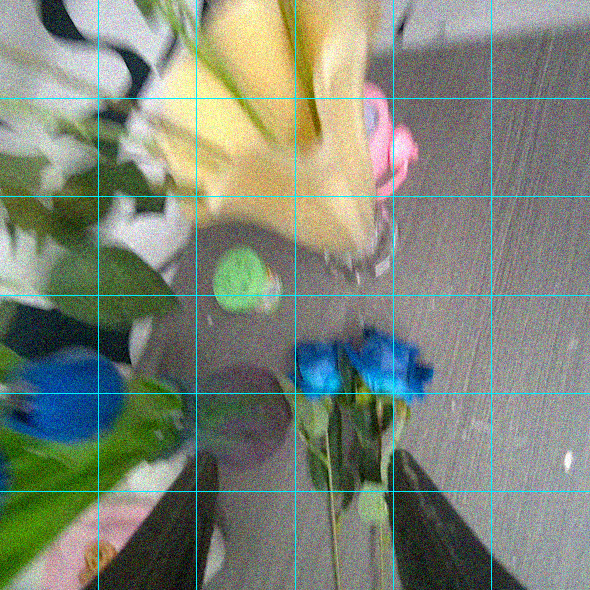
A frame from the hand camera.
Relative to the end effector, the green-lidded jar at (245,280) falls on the left.
